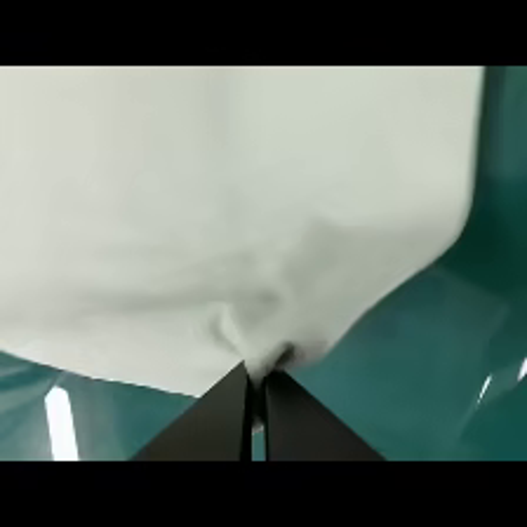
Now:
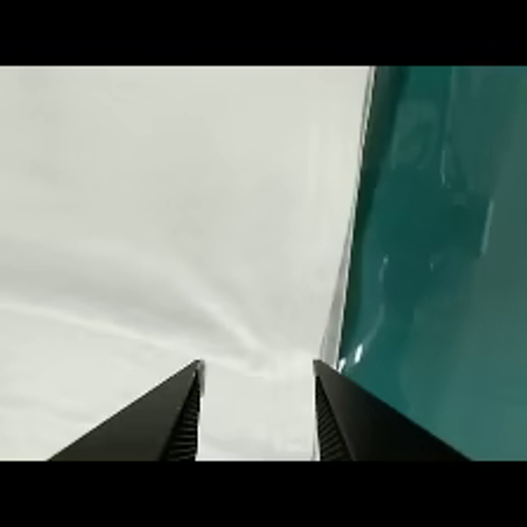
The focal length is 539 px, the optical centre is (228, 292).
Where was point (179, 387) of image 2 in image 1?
on the gripper
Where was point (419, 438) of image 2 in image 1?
on the gripper
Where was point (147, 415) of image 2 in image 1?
on the gripper
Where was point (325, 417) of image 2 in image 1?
on the gripper
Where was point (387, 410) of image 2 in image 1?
on the gripper
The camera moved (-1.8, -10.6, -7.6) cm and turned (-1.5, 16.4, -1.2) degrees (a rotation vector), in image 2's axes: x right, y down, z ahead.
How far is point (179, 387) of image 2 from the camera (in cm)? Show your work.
Same point in image 1: it moves with the camera, so can't triangulate
Estimated depth ~ 14.4 cm
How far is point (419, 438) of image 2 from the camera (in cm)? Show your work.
Same point in image 1: it moves with the camera, so can't triangulate
Estimated depth ~ 11.1 cm
